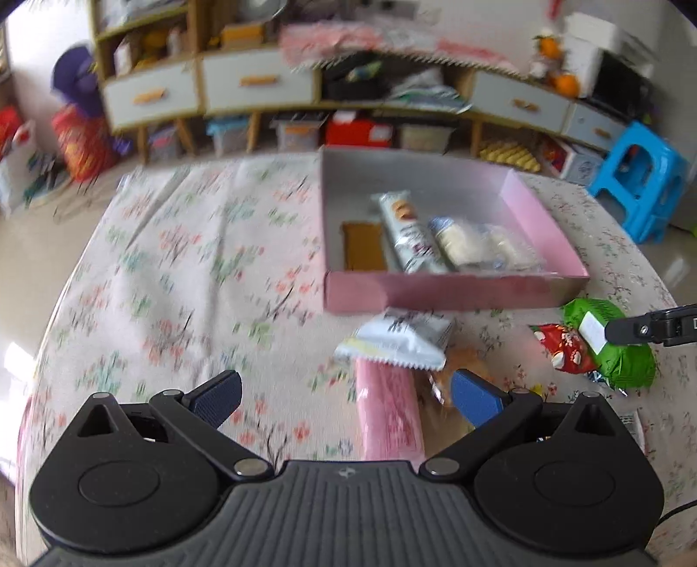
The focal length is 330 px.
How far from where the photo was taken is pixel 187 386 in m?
0.20

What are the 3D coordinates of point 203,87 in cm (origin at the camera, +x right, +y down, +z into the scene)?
(-46.1, -67.7, 81.7)

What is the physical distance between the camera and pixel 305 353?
0.749ft

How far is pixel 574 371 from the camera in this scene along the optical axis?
200 mm

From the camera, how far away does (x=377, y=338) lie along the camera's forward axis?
7.17 inches

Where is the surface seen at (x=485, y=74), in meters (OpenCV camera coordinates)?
(0.479, -0.760, 0.842)

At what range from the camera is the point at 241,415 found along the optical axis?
19.5 cm

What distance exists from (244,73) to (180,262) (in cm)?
86.8

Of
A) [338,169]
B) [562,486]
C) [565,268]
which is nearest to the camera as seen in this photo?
[562,486]

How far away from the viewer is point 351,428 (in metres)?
0.20

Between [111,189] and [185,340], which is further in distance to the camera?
[111,189]

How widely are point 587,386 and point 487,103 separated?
43.00 inches

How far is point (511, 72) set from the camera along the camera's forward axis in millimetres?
824

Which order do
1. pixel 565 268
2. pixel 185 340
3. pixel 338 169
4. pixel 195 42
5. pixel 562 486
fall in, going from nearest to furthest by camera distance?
pixel 562 486 → pixel 185 340 → pixel 565 268 → pixel 338 169 → pixel 195 42

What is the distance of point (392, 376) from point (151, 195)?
35.7 cm

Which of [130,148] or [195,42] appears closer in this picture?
[195,42]

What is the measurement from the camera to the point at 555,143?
1150 mm

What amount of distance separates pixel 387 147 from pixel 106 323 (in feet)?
3.55

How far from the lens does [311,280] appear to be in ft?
0.89

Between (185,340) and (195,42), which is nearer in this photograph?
(185,340)

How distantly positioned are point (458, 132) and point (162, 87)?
1.15 meters

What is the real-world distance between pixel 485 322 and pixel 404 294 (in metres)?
0.08

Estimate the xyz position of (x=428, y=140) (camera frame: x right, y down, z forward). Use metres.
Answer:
(0.310, -0.579, 1.080)
